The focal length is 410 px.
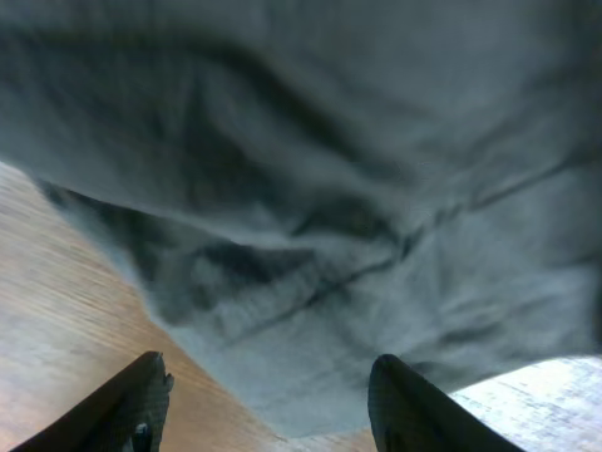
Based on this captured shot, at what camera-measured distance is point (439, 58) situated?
3.60 inches

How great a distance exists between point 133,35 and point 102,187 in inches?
1.72

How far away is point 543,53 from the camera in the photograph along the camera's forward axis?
3.48 inches

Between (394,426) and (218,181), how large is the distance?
71 millimetres

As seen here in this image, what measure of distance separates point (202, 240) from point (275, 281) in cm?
2.5

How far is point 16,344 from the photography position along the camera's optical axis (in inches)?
6.14

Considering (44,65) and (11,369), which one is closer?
(44,65)

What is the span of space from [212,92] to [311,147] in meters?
0.028

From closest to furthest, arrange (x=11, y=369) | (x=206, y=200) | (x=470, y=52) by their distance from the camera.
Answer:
(x=470, y=52), (x=206, y=200), (x=11, y=369)

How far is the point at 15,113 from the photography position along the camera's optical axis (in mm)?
108

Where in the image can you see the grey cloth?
(284, 226)

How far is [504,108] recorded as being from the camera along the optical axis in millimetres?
94

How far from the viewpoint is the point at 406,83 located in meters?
0.094

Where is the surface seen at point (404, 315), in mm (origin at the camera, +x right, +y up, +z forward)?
(29, -26, 119)

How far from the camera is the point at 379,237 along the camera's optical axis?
111 millimetres

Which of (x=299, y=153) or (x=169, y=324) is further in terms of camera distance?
(x=169, y=324)

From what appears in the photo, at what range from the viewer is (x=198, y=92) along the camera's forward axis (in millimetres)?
101

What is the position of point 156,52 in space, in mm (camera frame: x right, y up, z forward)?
(-36, 43, 97)
